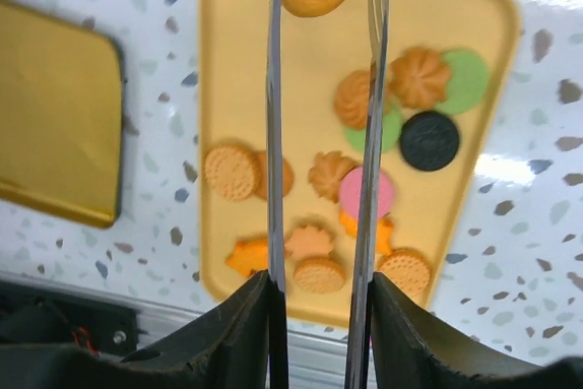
Prompt: Please indicate whether the black cookie at (429,140) is to the right or left of the gripper jaws in the image.
A) right
B) left
Response: A

Prompt: Is the orange swirl at (422,75) to the right or left of the gripper in the image?
A) left
B) right
Response: B

Prompt: The gripper should back off from the orange cookie at (232,172); which way should it move sideways?
A) left
B) right
Response: B

Prompt: Judging by the image, which way, down or up, should the orange cookie at (232,172) go to reach the orange swirl at (422,75)?
A) up
B) down
Response: A

Prompt: The black cookie at (429,140) stays where it is. Does the orange swirl at (422,75) need to move up or down in the image to get there?
A) down
B) up
Response: A

